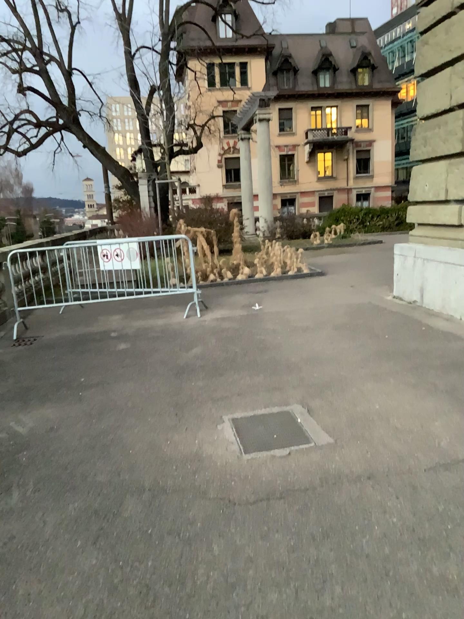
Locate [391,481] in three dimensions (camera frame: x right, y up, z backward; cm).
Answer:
(81, -90, -258)

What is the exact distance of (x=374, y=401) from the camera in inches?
142

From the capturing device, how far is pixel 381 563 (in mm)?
2023

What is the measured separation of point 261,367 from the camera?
182 inches

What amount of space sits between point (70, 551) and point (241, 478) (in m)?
0.92

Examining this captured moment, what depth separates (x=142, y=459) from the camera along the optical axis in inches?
121

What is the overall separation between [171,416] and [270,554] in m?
1.70

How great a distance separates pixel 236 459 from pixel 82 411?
1.53 metres

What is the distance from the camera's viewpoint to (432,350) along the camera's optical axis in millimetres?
4617

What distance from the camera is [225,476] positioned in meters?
2.79

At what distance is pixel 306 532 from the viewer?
2.25 meters

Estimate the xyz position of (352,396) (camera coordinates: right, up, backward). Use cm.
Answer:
(89, -68, -374)

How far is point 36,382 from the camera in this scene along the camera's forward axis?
188 inches

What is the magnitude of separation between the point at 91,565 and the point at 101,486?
2.20 feet

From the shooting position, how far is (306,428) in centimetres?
329

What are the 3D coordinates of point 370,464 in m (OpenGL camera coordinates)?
(0.75, -0.87, -2.77)

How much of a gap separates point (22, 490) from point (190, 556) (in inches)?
47.7
